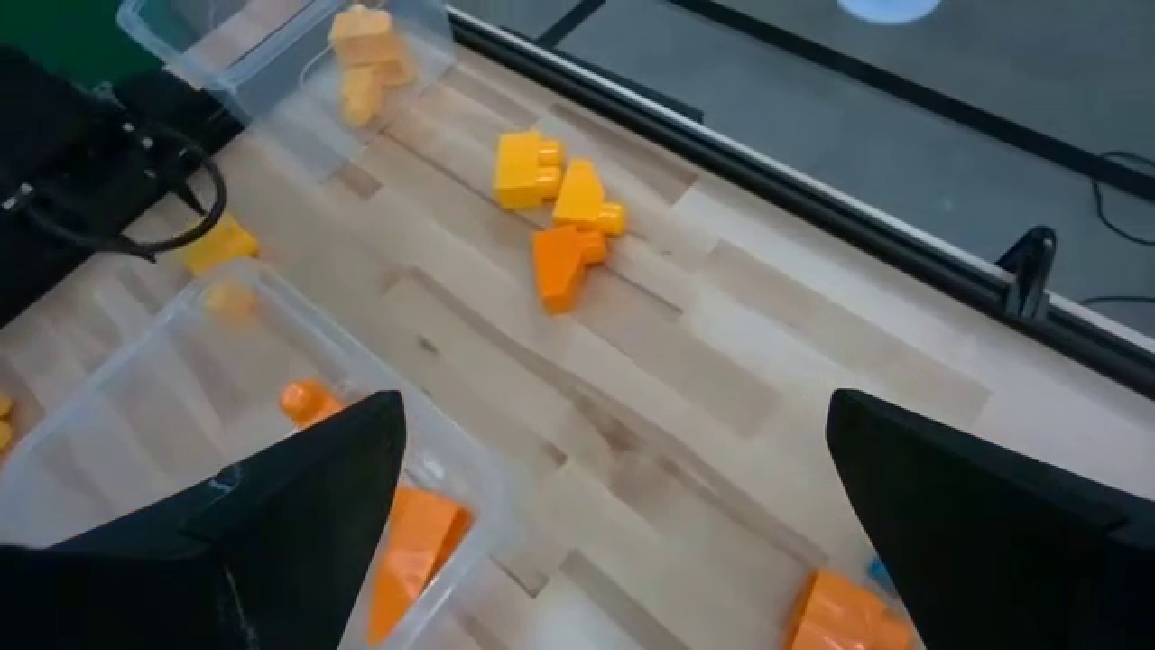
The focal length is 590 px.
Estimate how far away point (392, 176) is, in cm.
58.0
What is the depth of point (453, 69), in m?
0.64
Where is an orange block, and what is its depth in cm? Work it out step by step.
Location: (567, 246)
Edge pixels: (565, 226), (577, 295)
Apparent size = √((577 − 565)² + (295 − 226)²) = 70 px
Physical size ≈ 5.8 cm
Depth = focal length × physical size / apparent size = 590 × 5.8 / 70 = 48.9 cm
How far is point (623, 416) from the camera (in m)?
0.44
